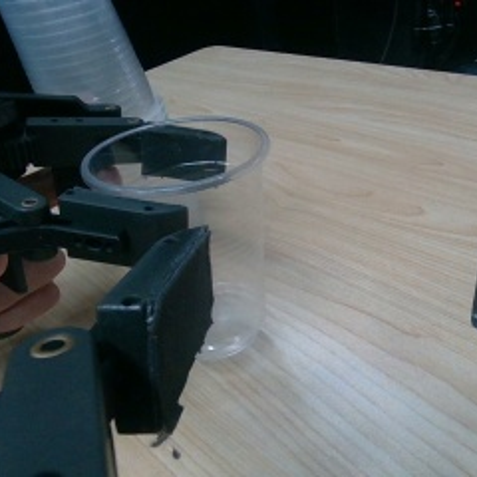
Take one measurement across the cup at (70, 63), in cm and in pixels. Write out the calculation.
Physical span ≈ 5.5 cm
Opposite edges: (33, 83), (125, 36)
Apparent span = √((125 − 33)² + (83 − 36)²) = 103 px
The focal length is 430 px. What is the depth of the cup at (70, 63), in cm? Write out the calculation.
Distance = focal length × physical span / apparent span = 430 × 5.5 / 103 = 23.0 cm
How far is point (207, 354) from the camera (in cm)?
21.6
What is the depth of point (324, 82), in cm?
51.3
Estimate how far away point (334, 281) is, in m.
0.253
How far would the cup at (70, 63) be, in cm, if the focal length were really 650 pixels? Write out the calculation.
Distance = focal length × physical span / apparent span = 650 × 5.5 / 103 = 34.7 cm
